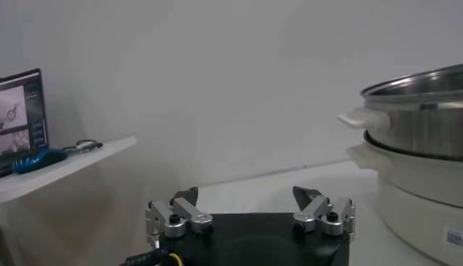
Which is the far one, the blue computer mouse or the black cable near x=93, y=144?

the black cable

